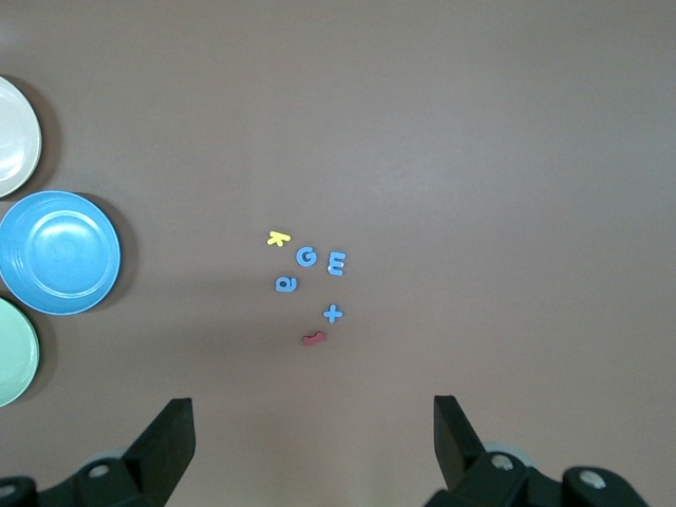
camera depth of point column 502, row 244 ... 65.8 cm.
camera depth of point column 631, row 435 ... 68.9 cm.
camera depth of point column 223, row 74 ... 63.5 cm.
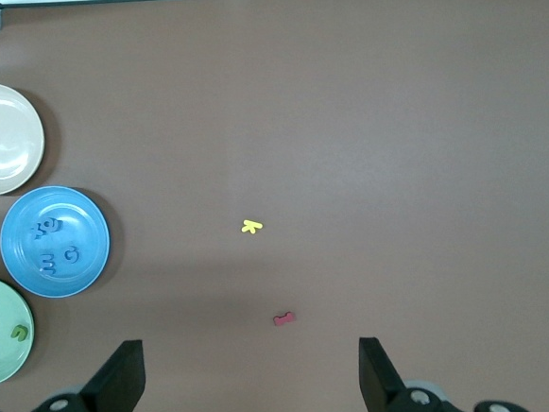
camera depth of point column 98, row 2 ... 66.0 cm.
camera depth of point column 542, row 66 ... 62.8 cm.
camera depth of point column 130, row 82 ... 65.9 cm.
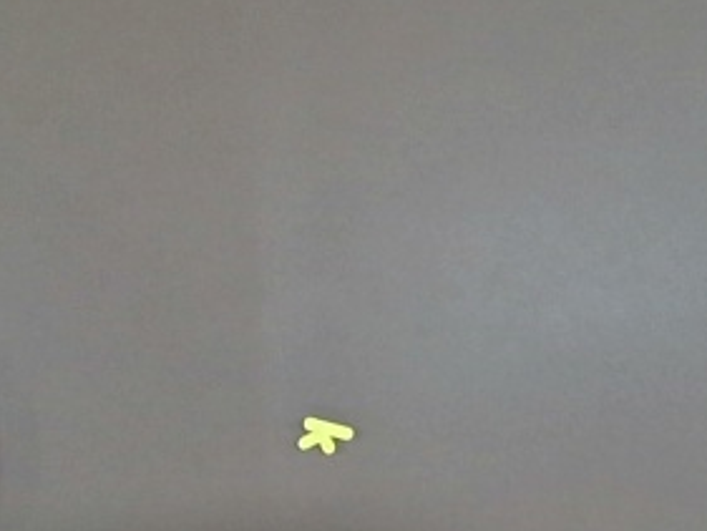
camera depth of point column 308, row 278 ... 65.6 cm.
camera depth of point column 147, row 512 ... 64.6 cm.
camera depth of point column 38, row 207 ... 67.5 cm.
